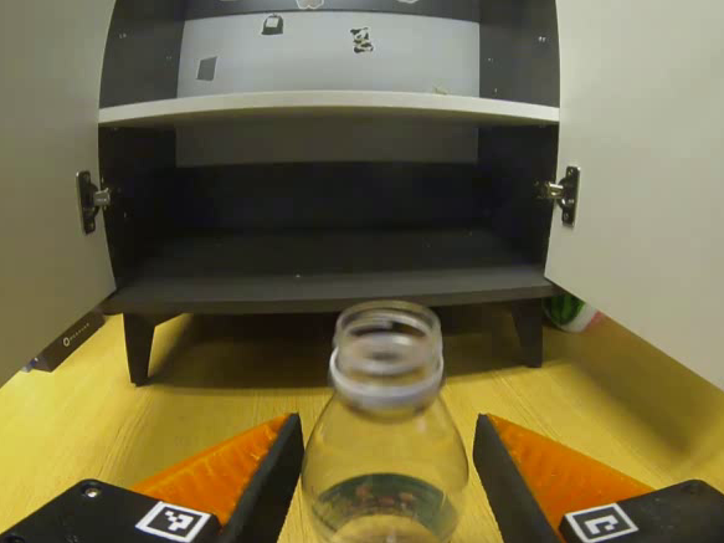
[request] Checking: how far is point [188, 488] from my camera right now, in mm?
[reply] 93
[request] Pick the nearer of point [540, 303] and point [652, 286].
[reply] point [652, 286]
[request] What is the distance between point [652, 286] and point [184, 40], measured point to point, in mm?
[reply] 724
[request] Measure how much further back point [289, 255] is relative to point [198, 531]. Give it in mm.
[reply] 409
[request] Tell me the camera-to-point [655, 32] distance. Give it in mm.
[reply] 182
